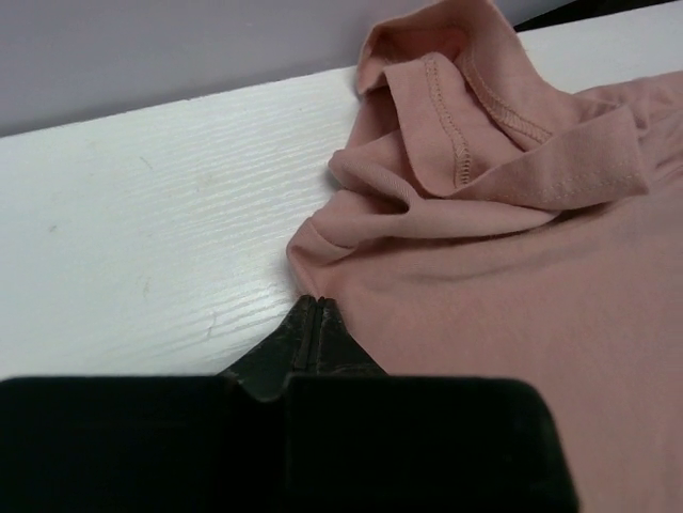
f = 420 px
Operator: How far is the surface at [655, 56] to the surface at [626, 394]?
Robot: Approx. 18.3 centimetres.
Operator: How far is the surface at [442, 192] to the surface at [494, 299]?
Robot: Approx. 5.0 centimetres.
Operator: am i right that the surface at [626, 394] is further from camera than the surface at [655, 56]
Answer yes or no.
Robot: No.
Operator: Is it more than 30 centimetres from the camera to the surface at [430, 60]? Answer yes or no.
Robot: No.
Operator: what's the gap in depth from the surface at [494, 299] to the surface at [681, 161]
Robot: Approx. 2.7 centimetres.
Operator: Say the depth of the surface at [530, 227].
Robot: Approx. 17.0 centimetres.
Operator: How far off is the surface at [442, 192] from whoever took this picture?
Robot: Approx. 16.2 centimetres.
